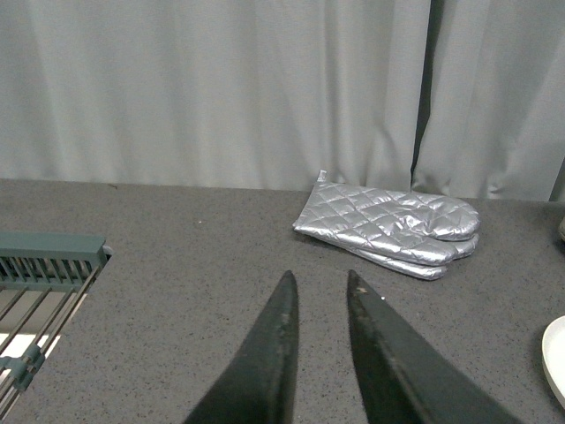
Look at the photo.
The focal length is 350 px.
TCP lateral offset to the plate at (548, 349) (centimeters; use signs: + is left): -27.8
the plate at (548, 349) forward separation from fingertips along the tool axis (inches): 6.9
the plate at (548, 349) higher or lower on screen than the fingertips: lower
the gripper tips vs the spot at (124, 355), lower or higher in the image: higher
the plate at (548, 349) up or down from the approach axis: down
